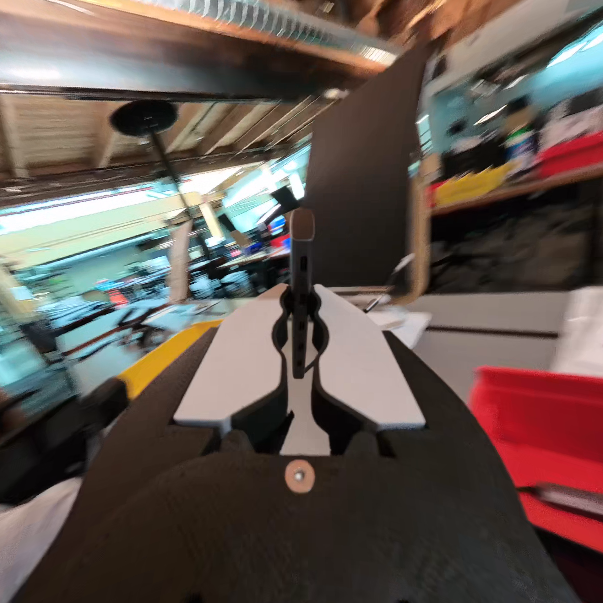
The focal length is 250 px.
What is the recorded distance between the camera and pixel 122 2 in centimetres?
184.0

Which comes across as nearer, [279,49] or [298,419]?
[298,419]

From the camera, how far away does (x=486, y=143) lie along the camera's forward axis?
205.3cm

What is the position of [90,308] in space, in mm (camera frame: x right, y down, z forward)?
(-3305, 111, 3971)

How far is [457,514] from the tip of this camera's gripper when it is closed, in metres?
0.11

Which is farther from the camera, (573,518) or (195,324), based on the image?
(195,324)

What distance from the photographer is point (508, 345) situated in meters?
0.45

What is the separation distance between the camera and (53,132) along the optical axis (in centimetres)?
394.4

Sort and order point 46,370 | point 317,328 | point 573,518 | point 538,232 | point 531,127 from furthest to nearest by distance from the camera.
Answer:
point 46,370, point 531,127, point 538,232, point 573,518, point 317,328

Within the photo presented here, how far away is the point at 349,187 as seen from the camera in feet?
1.75

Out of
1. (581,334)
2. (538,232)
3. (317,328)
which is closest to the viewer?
(317,328)

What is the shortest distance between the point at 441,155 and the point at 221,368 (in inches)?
119.01

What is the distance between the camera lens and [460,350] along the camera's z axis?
479 millimetres

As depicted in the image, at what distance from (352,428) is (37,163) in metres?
7.08

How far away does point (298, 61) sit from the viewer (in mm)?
3523

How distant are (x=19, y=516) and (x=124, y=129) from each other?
2.03 metres

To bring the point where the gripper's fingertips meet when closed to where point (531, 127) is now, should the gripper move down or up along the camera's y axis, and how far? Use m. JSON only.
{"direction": "up", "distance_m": 2.626}

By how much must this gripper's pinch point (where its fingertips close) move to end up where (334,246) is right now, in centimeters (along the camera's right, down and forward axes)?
(7.3, -11.5, 41.1)

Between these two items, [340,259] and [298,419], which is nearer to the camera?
[298,419]

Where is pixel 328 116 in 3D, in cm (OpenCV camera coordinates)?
(6.7, -44.7, 61.3)

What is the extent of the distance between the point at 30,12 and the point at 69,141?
355.1 cm

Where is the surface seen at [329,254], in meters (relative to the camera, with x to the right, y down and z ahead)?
(0.064, -0.105, 0.566)

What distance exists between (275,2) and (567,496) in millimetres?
3530

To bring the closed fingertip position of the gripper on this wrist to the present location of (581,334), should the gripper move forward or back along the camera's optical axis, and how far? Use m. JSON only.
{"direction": "forward", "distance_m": 0.270}

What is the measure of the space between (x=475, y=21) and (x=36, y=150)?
799.0cm

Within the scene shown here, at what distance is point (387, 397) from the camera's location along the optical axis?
71mm

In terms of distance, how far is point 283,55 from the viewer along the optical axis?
10.862 feet
